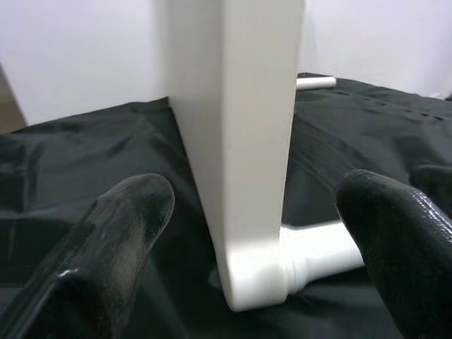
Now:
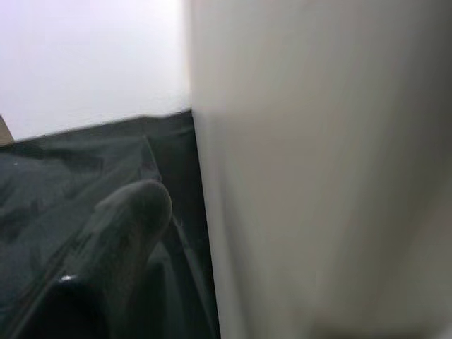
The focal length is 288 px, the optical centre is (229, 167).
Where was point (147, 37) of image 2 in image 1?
[125, 47]
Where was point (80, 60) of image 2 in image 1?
[75, 68]
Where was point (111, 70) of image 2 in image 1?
[99, 75]
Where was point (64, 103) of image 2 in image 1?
[63, 104]
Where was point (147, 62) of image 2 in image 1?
[126, 67]
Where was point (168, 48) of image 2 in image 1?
[142, 54]
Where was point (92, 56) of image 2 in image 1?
[84, 65]
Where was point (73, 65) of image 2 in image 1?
[69, 72]
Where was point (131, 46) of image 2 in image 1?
[113, 55]
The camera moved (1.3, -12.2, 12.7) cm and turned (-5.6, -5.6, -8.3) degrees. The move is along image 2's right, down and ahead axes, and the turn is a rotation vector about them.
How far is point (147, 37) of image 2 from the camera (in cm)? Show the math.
In image 1: (125, 47)
Lens distortion: small
Corrected for the turn = (125, 47) rotated by (5.6, 5.6, 8.3) degrees = (172, 4)
Disparity in y = 4 - 37 = -33 px
Pixels from centre = 4 - 167 = -163 px
Depth = (focal length * move down - pixels from centre * move ahead) / disparity = (288 * (-12.2) - (-163) * 12.7) / (-33) = (-3513.6 - (-2070.1)) / (-33) = -1443.5 / (-33) = 43.7 cm
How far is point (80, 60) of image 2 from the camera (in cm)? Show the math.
In image 1: (75, 68)
Lens distortion: small
Corrected for the turn = (75, 68) rotated by (5.6, 5.6, 8.3) degrees = (121, 21)
Disparity in x = 121 - 80 = 41 px
Pixels from centre = 121 - 229 = -108 px
Depth = (focal length * move right - pixels from centre * move ahead) / disparity = (288 * 1.3 - (-108) * 12.7) / 41 = (374.4 - (-1371.6)) / 41 = 1746 / 41 = 42.6 cm
